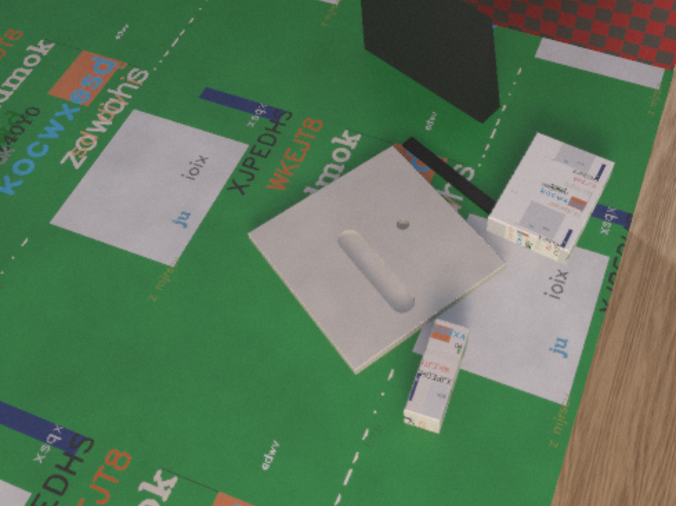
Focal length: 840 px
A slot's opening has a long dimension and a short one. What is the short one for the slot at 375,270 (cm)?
about 1.8 centimeters

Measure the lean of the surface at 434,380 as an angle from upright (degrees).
about 90°

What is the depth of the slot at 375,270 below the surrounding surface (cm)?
about 0.4 centimeters

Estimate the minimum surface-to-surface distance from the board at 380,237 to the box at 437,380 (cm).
about 0.9 centimeters

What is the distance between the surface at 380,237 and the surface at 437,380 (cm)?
about 12.8 centimeters

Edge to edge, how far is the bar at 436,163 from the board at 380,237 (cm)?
about 0.9 centimeters

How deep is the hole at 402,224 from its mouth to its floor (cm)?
about 0.6 centimeters

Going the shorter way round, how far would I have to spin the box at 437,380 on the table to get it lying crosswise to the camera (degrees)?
about 69°

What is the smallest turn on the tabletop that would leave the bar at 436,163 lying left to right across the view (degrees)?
about 48°

